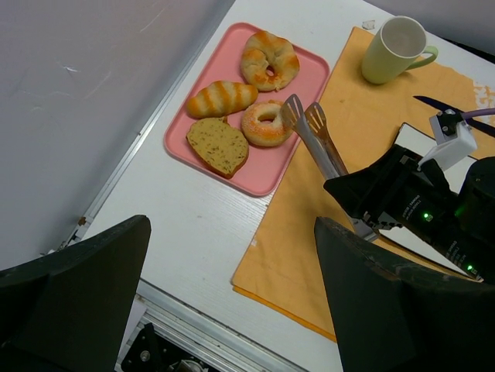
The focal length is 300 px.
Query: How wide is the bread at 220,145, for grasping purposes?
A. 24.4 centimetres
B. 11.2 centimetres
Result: B. 11.2 centimetres
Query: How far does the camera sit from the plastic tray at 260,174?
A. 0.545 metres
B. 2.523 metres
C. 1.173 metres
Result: A. 0.545 metres
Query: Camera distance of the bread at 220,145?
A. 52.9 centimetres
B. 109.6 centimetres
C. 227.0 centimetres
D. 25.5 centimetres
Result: A. 52.9 centimetres
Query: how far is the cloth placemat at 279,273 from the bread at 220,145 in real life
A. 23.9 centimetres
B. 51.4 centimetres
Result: A. 23.9 centimetres
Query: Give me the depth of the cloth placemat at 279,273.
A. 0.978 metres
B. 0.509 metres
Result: B. 0.509 metres
